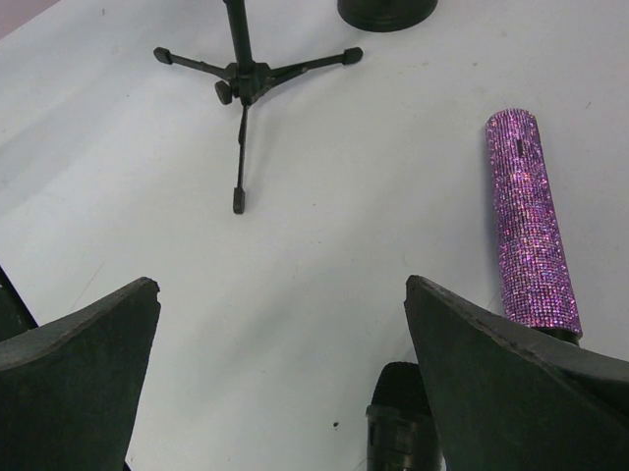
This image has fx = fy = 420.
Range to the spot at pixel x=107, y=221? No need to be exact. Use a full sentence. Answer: The spot at pixel x=107, y=221 sits 38 cm from the camera.
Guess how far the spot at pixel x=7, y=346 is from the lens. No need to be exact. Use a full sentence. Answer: The camera sees the spot at pixel x=7, y=346 at a depth of 8 cm.
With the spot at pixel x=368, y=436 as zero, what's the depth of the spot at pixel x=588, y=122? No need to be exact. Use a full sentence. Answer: The depth of the spot at pixel x=588, y=122 exceeds that of the spot at pixel x=368, y=436 by 12 cm.
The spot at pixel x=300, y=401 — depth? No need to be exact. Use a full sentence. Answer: The camera depth at the spot at pixel x=300, y=401 is 29 cm.
